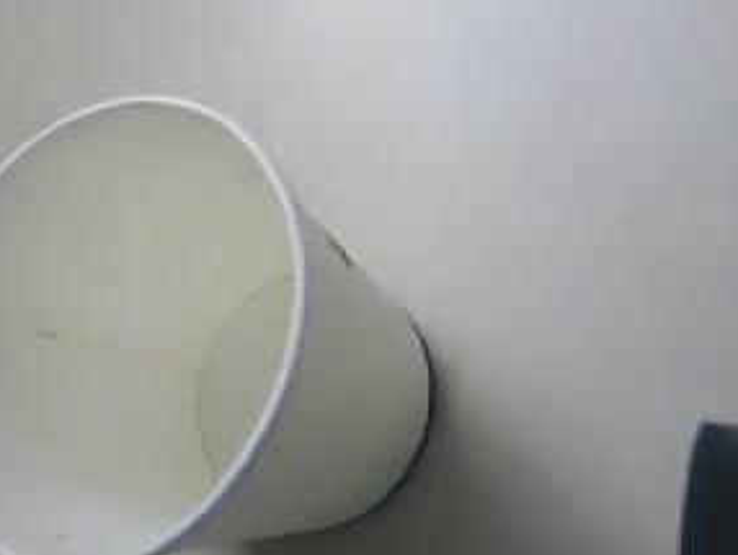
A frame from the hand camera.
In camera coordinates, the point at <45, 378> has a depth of 233 millimetres.
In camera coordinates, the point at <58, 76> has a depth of 323 millimetres.
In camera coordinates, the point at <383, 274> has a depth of 273 millimetres.
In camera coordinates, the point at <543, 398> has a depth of 254 millimetres.
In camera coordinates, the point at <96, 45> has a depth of 320 millimetres.
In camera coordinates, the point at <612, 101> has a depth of 262 millimetres.
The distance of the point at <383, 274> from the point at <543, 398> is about 44 millimetres.
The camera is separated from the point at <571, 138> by 264 millimetres.
